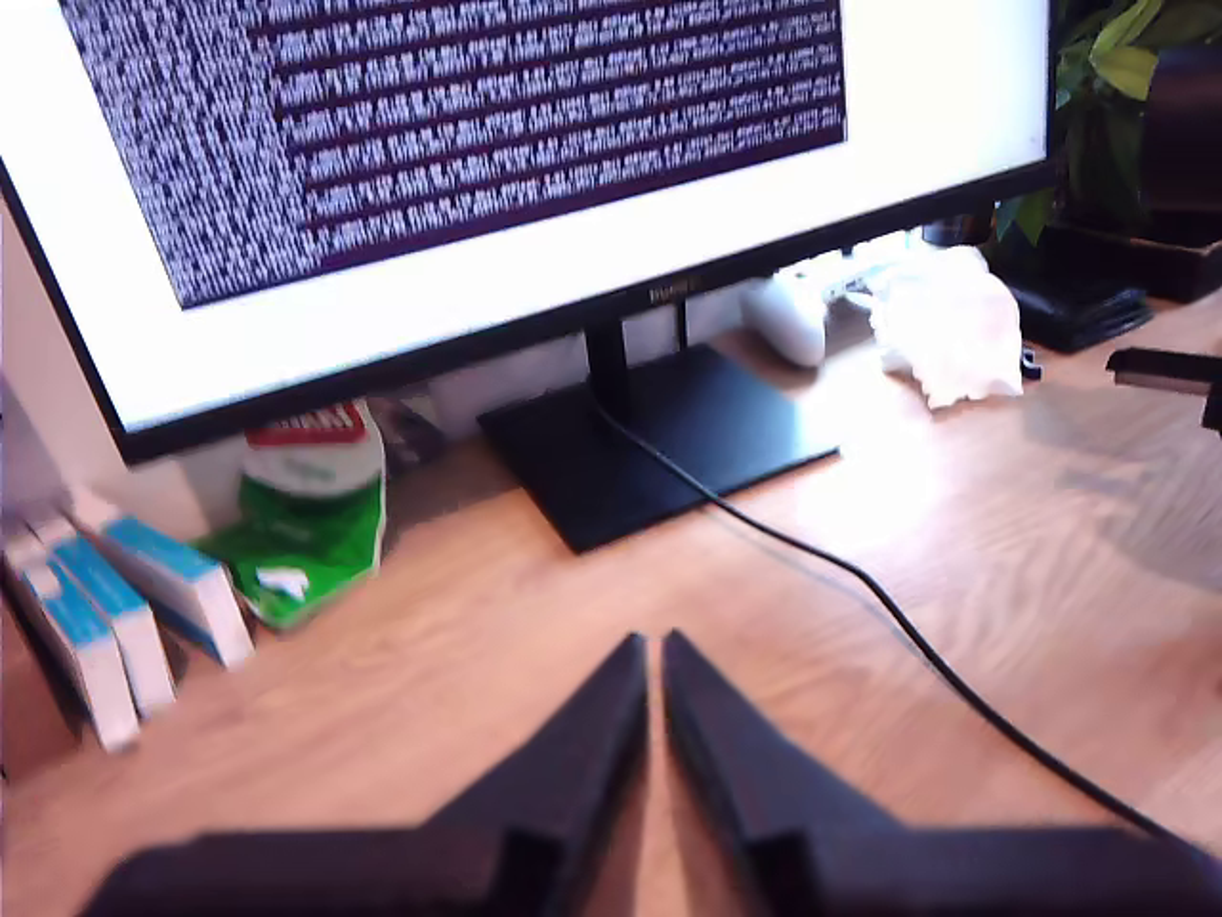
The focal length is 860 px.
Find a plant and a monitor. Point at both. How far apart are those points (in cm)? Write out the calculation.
Plant: at (1114, 42), depth ≈ 55.7 cm
Monitor: at (287, 205), depth ≈ 37.8 cm
Gap in the image plane ≈ 48.7 cm
Depth gap = 55.7 − 37.8 = 17.9 cm
Straight-line distance = √(gap in the image plane² + depth gap²) = √(48.7² + 17.9²) = 51.9 cm
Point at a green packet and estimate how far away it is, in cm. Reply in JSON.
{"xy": [302, 543], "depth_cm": 50.5}
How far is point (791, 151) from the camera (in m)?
0.47
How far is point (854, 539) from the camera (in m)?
0.46
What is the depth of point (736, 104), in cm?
44.7
